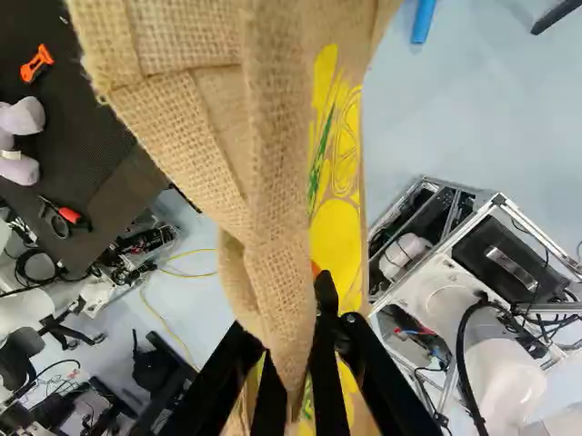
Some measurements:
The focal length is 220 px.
From the camera's viewpoint, the farther of the point at 406,40 and the table at pixel 86,151 is the point at 406,40.
The front-to-back separation from the point at 376,122 back to the point at 205,242 is 32.9 cm.
The camera sees the point at 75,374 at a depth of 189.6 cm.
Looking at the point at 74,287 and the point at 484,383, what sits nearer the lens is the point at 484,383.
From where the picture was taken, the point at 531,383 is about 33.8 cm away.
